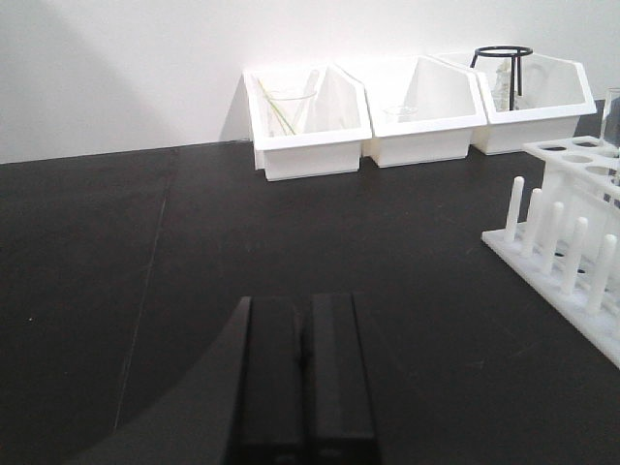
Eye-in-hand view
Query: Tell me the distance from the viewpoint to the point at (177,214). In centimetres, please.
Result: 58.1 cm.
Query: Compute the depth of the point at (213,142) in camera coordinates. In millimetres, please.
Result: 827 mm.
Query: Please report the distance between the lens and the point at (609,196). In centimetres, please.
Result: 36.8 cm.
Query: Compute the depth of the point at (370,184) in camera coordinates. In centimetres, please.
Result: 62.3 cm.
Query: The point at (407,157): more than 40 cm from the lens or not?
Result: Yes.
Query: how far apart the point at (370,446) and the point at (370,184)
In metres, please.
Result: 0.564 m.
